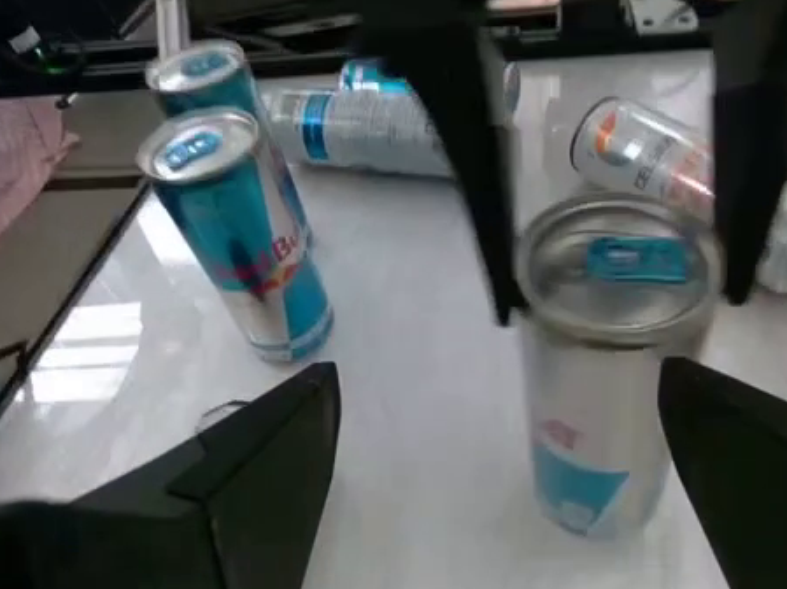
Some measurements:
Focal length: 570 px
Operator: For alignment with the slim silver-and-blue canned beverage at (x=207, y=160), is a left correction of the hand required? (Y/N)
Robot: Y
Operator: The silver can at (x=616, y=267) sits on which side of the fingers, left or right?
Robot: Right
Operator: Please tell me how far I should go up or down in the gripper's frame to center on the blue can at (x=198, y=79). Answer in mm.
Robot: 57 mm up
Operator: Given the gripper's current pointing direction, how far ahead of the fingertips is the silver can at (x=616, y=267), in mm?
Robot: 45 mm
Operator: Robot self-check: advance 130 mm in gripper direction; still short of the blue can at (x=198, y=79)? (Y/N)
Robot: Y
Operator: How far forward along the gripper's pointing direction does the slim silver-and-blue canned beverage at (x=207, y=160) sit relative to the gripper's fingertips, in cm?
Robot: 14.6 cm
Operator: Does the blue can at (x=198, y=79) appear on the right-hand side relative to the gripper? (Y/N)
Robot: N
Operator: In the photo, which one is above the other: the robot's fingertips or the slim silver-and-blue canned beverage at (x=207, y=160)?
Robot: The slim silver-and-blue canned beverage at (x=207, y=160)
